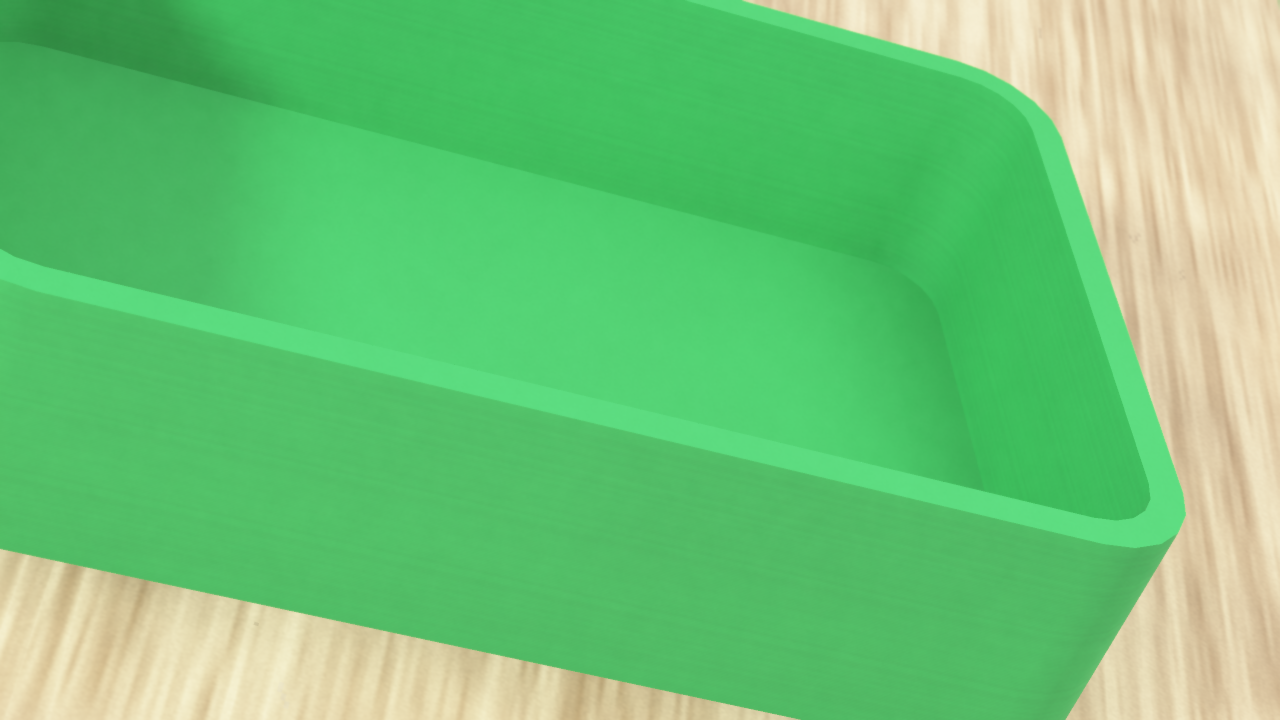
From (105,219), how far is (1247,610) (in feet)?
0.658

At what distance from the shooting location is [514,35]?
0.518 m

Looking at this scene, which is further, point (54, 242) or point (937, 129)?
point (937, 129)

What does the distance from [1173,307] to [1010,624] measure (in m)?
0.161

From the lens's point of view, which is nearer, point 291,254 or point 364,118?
point 291,254

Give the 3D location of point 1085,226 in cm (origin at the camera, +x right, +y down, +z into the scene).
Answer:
(7.4, -2.2, 50.3)

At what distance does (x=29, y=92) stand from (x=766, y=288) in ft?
0.430

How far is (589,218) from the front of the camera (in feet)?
1.739

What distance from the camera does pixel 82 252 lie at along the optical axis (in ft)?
1.544

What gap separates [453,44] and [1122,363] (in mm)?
128

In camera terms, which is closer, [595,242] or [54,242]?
[54,242]

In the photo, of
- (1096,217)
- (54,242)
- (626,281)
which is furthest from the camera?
(1096,217)

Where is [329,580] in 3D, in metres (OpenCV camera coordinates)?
(-0.043, 0.031, 0.424)

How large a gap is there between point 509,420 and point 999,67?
25.8cm

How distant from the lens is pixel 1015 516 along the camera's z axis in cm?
42.9

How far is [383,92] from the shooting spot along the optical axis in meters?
0.523

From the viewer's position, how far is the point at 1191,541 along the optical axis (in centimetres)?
52.3

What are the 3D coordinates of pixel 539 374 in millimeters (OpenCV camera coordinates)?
(-16, 2, 488)

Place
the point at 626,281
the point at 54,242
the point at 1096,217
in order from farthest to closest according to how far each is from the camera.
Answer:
1. the point at 1096,217
2. the point at 626,281
3. the point at 54,242

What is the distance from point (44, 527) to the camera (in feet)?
1.360

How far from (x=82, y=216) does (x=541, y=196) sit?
88 mm

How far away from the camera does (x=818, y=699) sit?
446 millimetres

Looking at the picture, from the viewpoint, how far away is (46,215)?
18.69 inches
